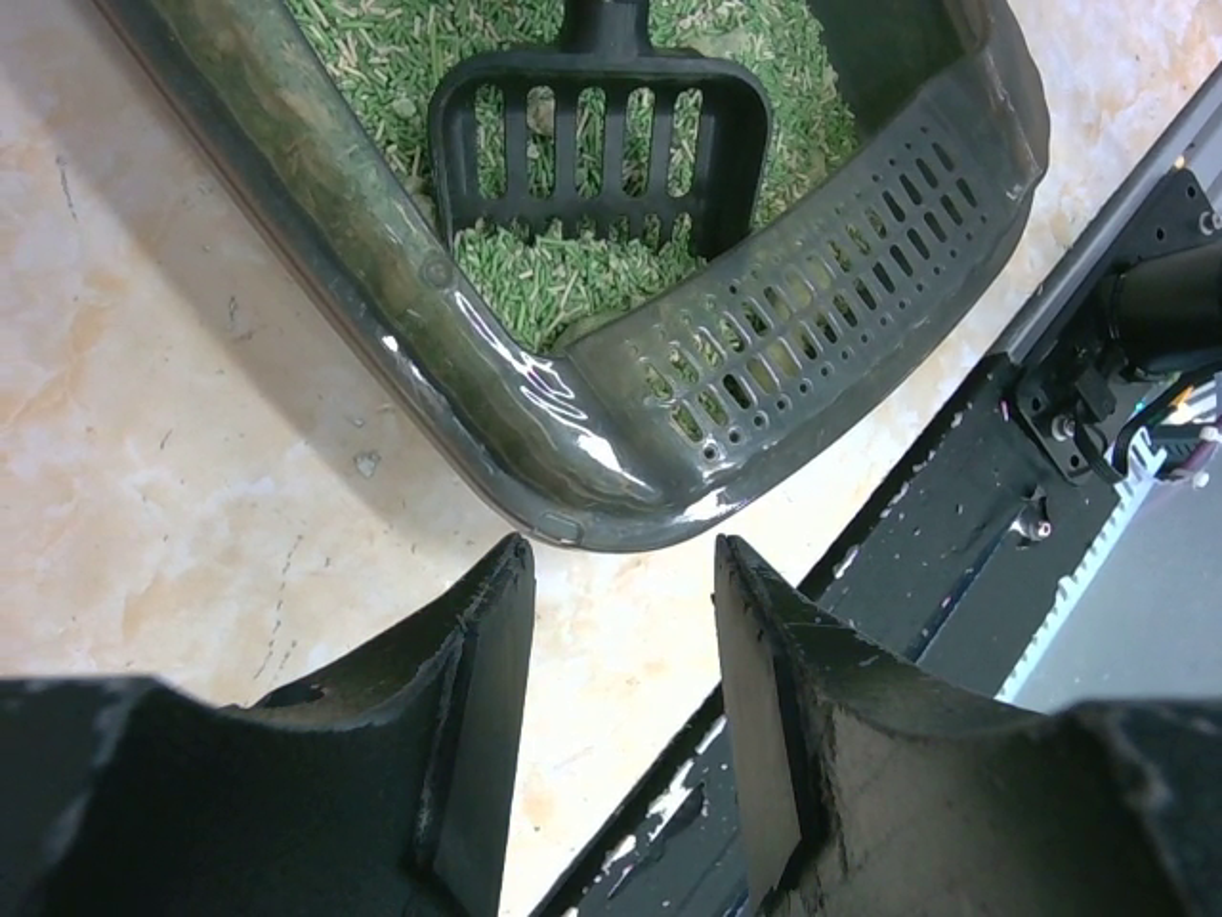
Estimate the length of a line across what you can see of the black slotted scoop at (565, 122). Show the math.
Actual size ≈ 10.7 cm
Opposite edges: (429, 116), (769, 133)
Size in the image = √((769 − 429)² + (133 − 116)²) = 340 px
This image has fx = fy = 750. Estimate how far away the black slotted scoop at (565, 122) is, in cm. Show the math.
Depth = focal length × actual size / size in the image = 750 × 10.7 / 340 = 23.6 cm
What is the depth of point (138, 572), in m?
0.23
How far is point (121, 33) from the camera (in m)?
0.17
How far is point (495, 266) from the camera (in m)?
0.26
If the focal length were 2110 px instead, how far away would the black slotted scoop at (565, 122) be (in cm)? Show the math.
Depth = focal length × actual size / size in the image = 2110 × 10.7 / 340 = 66.4 cm
